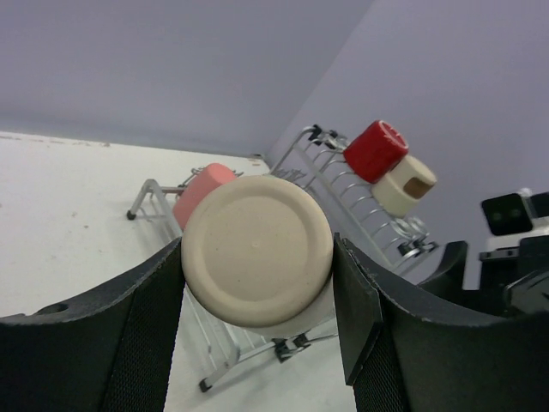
Of the spot at pixel 33,51 and the spot at pixel 421,201, the one nearer the lens is the spot at pixel 33,51.
Of the spot at pixel 356,155 and the spot at pixel 262,163, the one nearer the lens is the spot at pixel 356,155.
Of the spot at pixel 298,345 and the spot at pixel 350,192, the one nearer the lens is the spot at pixel 298,345.
